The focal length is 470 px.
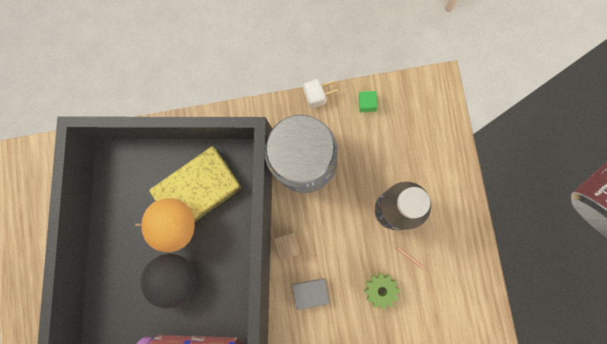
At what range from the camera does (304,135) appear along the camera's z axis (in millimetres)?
529

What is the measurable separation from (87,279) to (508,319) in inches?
21.53

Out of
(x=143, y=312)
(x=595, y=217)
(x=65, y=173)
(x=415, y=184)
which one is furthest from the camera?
(x=143, y=312)

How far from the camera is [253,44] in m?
1.63

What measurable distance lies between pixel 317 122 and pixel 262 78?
1.12 meters

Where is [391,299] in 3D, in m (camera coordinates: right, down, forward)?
(0.108, 0.158, 0.576)

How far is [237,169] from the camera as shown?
62.8cm

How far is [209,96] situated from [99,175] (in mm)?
1010

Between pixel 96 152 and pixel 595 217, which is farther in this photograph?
pixel 96 152

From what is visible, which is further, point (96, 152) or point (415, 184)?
point (96, 152)

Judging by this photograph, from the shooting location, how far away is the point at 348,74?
1.59 meters

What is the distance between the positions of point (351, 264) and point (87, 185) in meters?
0.37

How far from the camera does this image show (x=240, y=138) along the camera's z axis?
0.63 metres

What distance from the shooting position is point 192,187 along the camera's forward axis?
60.1 centimetres

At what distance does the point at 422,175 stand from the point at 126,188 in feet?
1.31

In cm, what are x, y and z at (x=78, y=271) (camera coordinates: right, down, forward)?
(-29.2, 12.8, 60.5)

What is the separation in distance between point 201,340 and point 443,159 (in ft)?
1.24

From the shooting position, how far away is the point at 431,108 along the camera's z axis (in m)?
0.62

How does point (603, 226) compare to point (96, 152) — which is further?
point (96, 152)

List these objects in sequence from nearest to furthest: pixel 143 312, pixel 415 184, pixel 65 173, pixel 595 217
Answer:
pixel 595 217, pixel 415 184, pixel 65 173, pixel 143 312

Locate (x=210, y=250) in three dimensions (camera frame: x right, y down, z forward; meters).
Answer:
(-0.123, 0.103, 0.617)

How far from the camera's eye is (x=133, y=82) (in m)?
1.64

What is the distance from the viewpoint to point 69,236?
0.58 m
